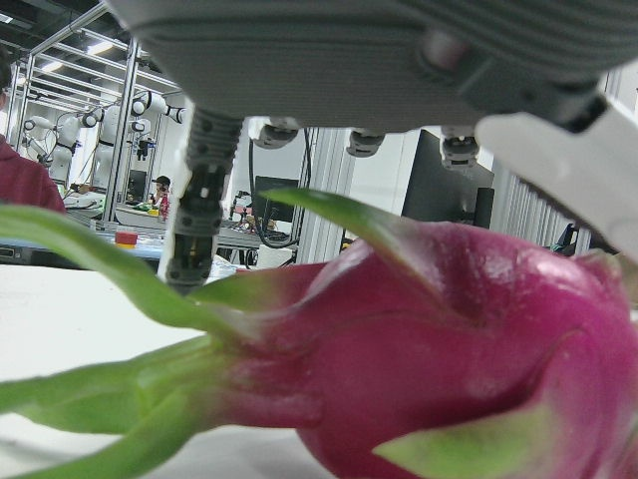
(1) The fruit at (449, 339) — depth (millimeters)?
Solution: 114 mm or so.
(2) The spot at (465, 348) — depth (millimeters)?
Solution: 113 mm or so.
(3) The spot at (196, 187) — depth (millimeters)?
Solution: 126 mm or so.
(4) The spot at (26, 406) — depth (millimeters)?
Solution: 112 mm or so.
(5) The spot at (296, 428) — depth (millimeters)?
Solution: 116 mm or so.
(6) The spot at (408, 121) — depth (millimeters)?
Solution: 98 mm or so.
